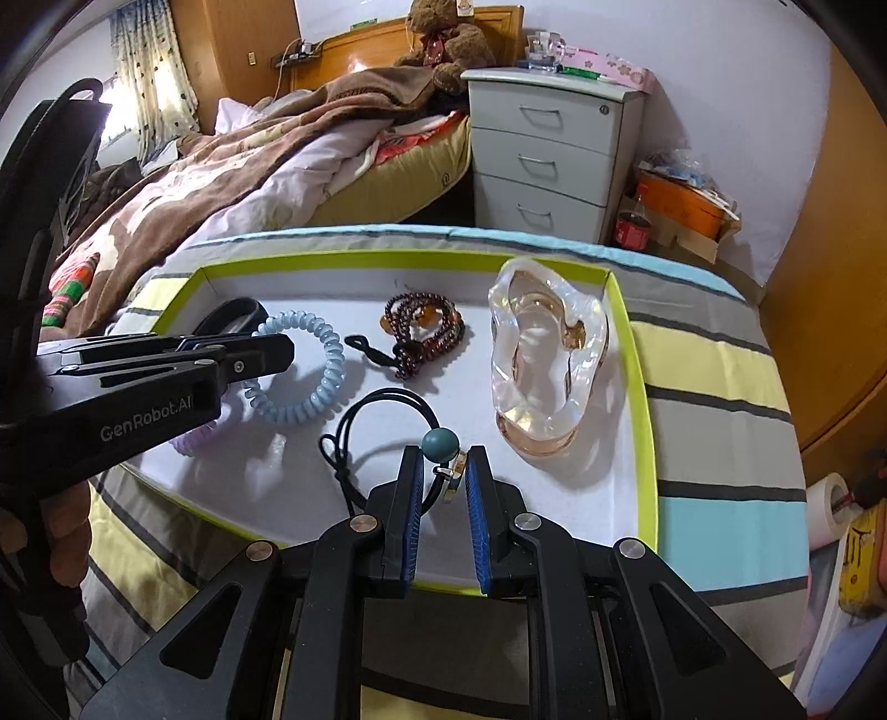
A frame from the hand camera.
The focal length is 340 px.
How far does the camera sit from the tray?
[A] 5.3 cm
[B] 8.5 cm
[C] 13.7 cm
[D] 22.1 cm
C

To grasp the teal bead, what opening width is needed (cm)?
1.2 cm.

